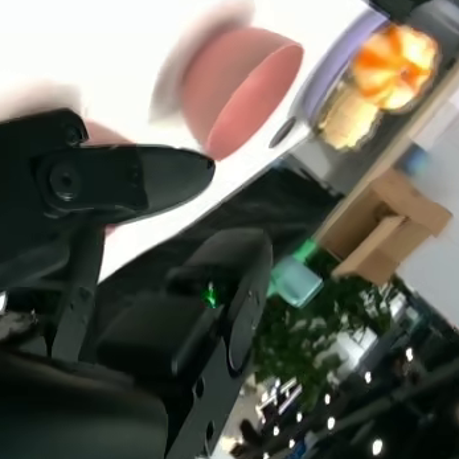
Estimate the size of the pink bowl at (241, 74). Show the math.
Physical size: about 9.5 cm
Opposite edges: (194, 134), (275, 33)
Size in pixels = sqrt((275 - 194)^2 + (134 - 33)^2) = 129 px
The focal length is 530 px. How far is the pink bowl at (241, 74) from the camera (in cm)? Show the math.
Distance from the camera = focal length * physical size / size in pixels = 530 * 9.5 / 129 = 39.0 cm
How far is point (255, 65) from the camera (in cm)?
37.5
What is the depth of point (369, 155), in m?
1.698
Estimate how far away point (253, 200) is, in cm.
105.4
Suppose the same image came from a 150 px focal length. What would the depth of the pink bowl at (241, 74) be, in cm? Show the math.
Distance from the camera = focal length * physical size / size in pixels = 150 * 9.5 / 129 = 11.0 cm
